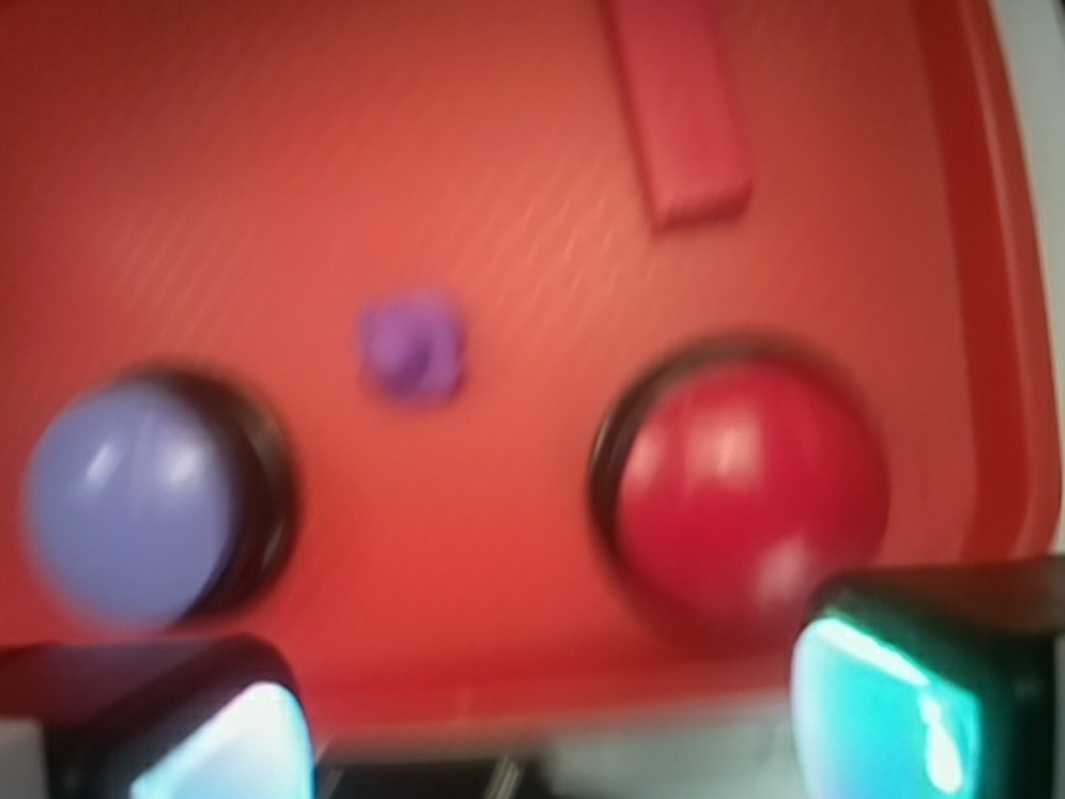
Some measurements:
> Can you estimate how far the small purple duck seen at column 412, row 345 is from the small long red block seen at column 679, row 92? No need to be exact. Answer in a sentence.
The estimated distance from the small purple duck seen at column 412, row 345 to the small long red block seen at column 679, row 92 is 11 centimeters.
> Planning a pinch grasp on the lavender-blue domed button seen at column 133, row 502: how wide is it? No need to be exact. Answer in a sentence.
Edge to edge, the lavender-blue domed button seen at column 133, row 502 spans 8 centimeters.
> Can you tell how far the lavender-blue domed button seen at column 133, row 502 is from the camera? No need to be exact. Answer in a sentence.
In this image, the depth of the lavender-blue domed button seen at column 133, row 502 is roughly 18 centimeters.
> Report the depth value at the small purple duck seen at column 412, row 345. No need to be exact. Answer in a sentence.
The range from the camera to the small purple duck seen at column 412, row 345 is 18 centimeters.
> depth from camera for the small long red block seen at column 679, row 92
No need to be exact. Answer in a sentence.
Relative to the camera, the small long red block seen at column 679, row 92 sits at a depth of 18 centimeters.
